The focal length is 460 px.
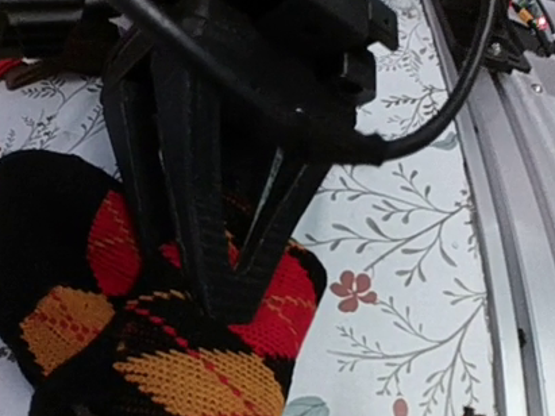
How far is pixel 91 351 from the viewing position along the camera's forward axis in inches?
3.97

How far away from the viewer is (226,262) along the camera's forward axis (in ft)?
0.398

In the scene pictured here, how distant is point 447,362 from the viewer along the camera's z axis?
154 millimetres

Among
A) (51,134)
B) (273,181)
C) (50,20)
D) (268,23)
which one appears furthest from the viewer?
(51,134)

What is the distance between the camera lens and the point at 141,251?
137 millimetres

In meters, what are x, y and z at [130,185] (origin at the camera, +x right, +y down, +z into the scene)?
(-0.046, -0.007, 0.138)

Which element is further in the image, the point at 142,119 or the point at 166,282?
the point at 142,119

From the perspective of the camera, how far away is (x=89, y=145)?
0.686 feet

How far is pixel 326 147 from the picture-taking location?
8.0 cm

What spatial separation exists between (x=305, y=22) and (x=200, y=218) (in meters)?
0.061

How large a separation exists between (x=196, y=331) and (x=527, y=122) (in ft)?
0.869

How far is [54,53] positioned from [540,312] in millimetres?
206

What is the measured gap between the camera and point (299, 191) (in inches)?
5.45

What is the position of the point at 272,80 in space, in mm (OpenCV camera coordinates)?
(-2, -36, 126)

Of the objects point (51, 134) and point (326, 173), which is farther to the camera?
point (51, 134)

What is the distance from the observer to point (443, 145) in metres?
0.244

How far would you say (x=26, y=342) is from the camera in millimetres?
112

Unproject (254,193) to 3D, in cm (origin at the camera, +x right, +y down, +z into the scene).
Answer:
(-0.7, -0.5, 14.9)

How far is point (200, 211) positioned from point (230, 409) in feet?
0.164

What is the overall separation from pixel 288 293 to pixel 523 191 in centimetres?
16.3

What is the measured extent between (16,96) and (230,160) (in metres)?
0.160

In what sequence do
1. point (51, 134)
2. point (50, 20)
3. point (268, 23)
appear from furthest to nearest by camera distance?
1. point (51, 134)
2. point (268, 23)
3. point (50, 20)

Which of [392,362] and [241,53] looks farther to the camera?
[392,362]
